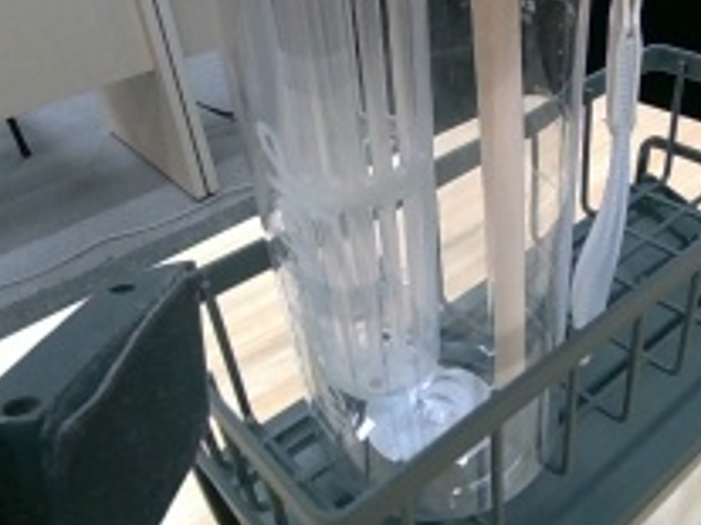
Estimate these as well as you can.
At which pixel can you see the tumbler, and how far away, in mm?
(425, 181), 136 mm
